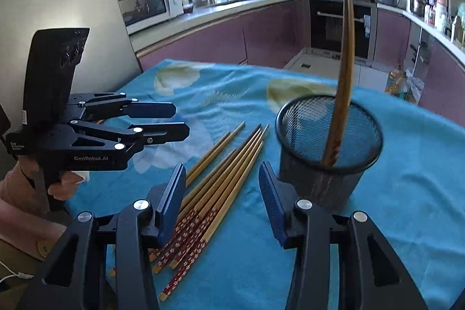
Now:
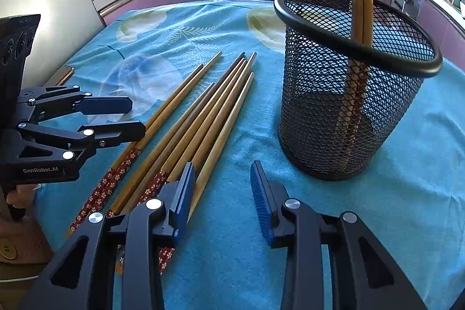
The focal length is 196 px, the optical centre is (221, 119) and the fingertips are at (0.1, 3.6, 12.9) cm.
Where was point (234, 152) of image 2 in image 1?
[244, 201]
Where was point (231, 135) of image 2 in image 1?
[243, 187]
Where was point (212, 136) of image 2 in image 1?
[230, 188]
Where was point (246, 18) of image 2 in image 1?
[266, 89]
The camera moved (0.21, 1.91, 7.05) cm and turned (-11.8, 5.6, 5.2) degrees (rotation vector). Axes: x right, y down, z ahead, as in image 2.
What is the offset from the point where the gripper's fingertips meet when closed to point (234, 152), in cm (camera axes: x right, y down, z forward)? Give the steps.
In image 1: (244, 201)
Lens distortion: small
With the camera's turn undone = (244, 201) rotated by (11.8, -5.6, -5.2) degrees = (229, 155)
Parallax in x = 229 - 234 = -5 px, too small to triangulate
Depth ~ 13.9 cm
Right of the camera = (x - centre x) * depth / focal length = (234 - 221) * 13.9 / 196 = 0.9 cm
Down from the camera = (y - centre y) * depth / focal length = (152 - 119) * 13.9 / 196 = 2.3 cm
From the fingertips = (right, down, depth) - fingertips = (0.9, 2.3, 13.9) - (0.1, 3.6, 12.9) = (0.8, -1.3, 1.0) cm
Is that point where the fingertips would close? maybe
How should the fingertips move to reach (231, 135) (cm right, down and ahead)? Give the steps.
In image 1: (243, 187)
Lens distortion: small
With the camera's turn undone = (243, 187) rotated by (11.8, -5.6, -5.2) degrees = (227, 143)
Parallax in y = 143 - 135 = 8 px, too small to triangulate
Depth ~ 14.9 cm
Right of the camera = (x - centre x) * depth / focal length = (231 - 221) * 14.9 / 196 = 0.8 cm
Down from the camera = (y - centre y) * depth / focal length = (135 - 119) * 14.9 / 196 = 1.2 cm
From the fingertips = (right, down, depth) - fingertips = (0.8, 1.2, 14.9) - (0.1, 3.6, 12.9) = (0.7, -2.4, 2.0) cm
Is that point where the fingertips would close? no
